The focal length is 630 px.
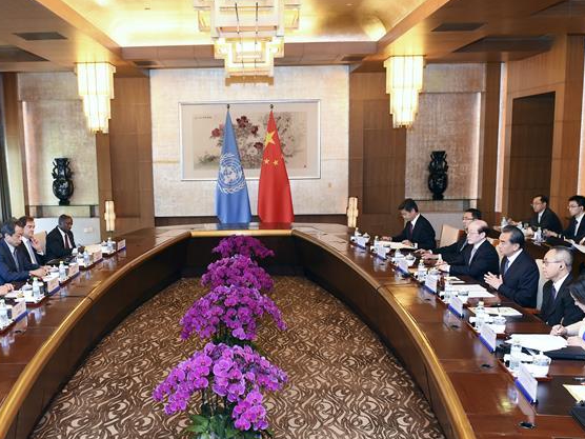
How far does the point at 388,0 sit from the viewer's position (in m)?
8.05

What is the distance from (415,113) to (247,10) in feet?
15.6

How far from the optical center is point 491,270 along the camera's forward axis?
5.90 m

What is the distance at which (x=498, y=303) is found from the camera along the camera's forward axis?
4600 mm

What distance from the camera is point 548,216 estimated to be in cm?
903

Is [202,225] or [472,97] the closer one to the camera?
[202,225]

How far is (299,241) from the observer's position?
8.41 metres

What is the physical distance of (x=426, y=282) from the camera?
520cm

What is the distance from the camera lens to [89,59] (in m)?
8.43

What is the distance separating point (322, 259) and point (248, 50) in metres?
2.60

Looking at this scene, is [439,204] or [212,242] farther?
[439,204]

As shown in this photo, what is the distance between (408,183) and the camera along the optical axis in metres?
12.3

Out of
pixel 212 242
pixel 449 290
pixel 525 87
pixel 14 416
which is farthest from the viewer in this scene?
pixel 525 87

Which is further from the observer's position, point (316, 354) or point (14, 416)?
point (316, 354)

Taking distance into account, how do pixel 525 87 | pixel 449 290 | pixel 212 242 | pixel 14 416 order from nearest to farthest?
pixel 14 416
pixel 449 290
pixel 212 242
pixel 525 87

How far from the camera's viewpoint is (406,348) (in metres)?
4.76

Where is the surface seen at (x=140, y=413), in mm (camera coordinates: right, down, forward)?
(-1026, 1308, 4126)

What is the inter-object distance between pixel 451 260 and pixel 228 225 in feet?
10.7

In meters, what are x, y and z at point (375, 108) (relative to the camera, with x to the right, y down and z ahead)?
(1.42, -1.93, 11.22)

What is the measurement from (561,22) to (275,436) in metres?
6.25

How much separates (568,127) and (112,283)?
726 centimetres

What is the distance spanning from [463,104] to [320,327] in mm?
7459

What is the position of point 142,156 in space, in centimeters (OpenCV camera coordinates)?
(-266, -112, 1094)
